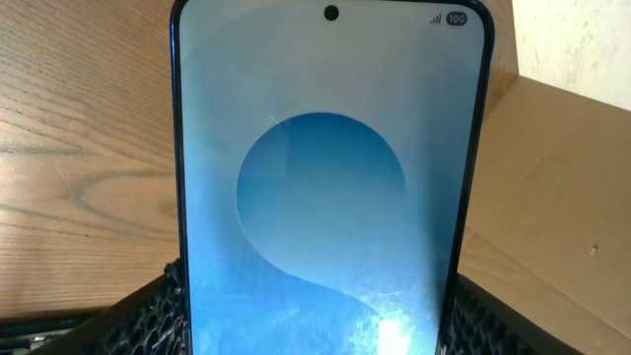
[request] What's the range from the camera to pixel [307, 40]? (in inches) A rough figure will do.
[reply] 3 in.
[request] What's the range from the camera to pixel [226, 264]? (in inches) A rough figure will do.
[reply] 3 in.
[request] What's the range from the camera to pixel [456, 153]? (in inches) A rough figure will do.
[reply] 3 in.
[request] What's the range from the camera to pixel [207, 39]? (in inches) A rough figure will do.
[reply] 3 in.
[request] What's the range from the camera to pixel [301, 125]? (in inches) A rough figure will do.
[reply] 3 in.
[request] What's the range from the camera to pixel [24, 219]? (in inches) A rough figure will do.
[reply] 11 in.
